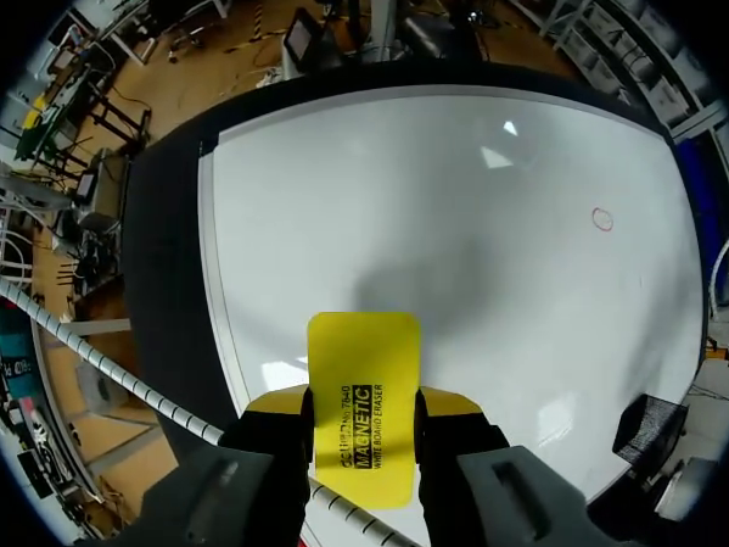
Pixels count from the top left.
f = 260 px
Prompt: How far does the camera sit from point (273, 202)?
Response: I'd say 18.6 cm.

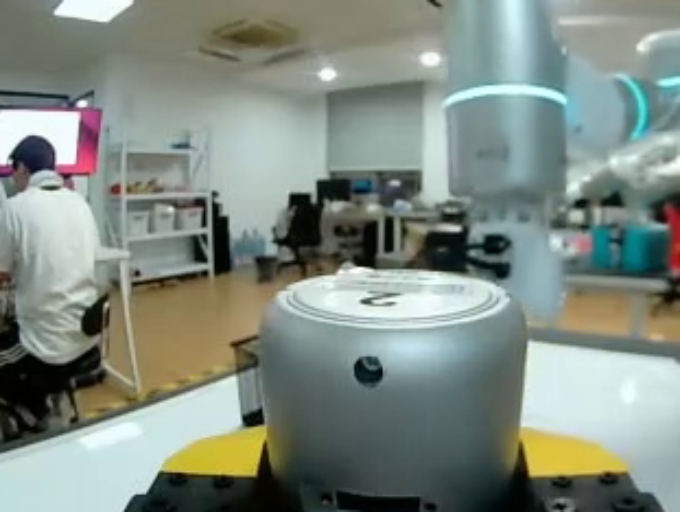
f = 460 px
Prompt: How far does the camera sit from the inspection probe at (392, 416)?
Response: I'd say 6.9 cm.

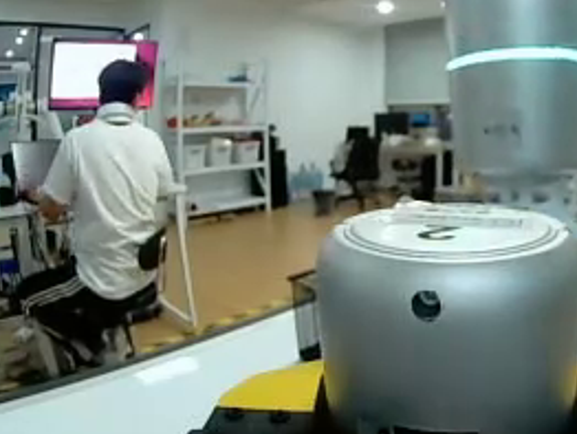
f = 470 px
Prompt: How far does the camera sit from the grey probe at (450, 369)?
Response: I'd say 6.7 cm.

